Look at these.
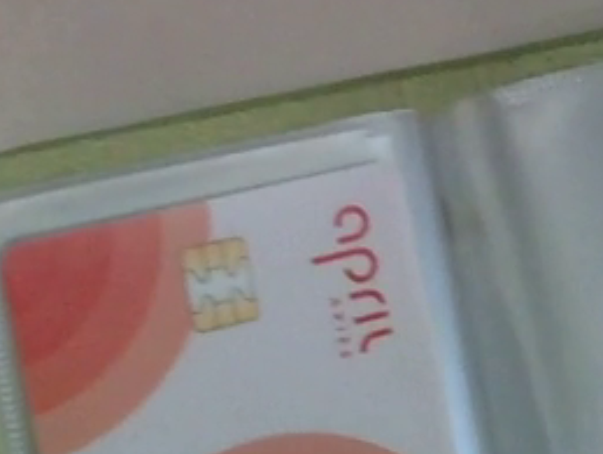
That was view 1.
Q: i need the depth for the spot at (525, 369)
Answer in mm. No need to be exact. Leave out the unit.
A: 146
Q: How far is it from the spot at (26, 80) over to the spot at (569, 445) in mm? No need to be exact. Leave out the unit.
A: 100
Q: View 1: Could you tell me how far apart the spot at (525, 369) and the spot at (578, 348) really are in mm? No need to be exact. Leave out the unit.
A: 9
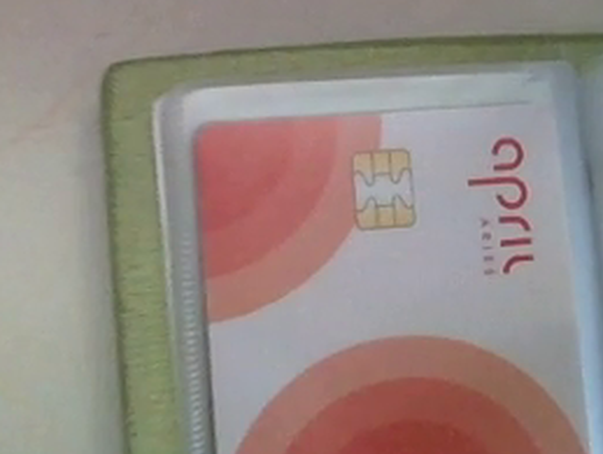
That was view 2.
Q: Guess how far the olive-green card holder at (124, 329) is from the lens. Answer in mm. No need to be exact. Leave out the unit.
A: 144
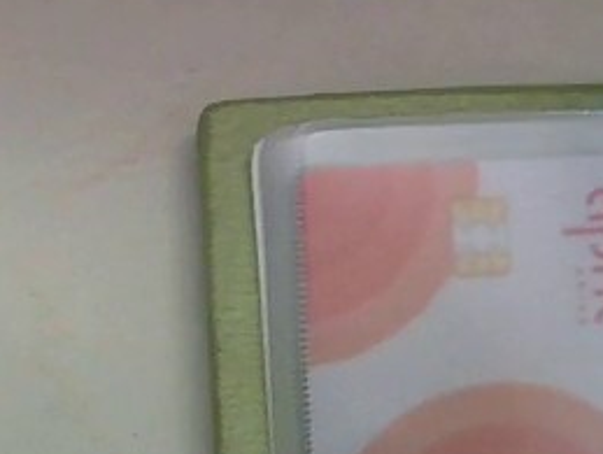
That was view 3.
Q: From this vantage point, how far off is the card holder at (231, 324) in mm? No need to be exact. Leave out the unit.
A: 144
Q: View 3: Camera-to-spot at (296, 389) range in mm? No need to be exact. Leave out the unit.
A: 144
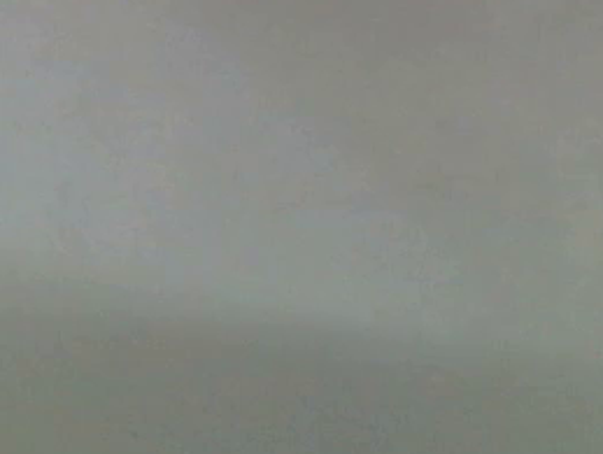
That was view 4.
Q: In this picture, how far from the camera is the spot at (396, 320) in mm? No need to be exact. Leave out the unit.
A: 96
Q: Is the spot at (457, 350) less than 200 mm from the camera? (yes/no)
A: Yes.
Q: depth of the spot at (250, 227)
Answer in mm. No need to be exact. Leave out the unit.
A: 94
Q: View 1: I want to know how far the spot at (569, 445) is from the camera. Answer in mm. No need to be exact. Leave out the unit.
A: 149
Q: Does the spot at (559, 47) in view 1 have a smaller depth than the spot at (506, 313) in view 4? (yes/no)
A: No.
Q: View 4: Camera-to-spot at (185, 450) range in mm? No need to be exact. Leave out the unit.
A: 98
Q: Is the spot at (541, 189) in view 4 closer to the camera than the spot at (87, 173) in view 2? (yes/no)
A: Yes.
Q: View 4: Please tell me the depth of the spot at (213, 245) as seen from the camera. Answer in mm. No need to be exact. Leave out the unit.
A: 94
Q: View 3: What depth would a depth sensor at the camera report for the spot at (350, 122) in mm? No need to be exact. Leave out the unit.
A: 142
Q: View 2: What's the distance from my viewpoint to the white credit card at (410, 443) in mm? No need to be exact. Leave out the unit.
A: 141
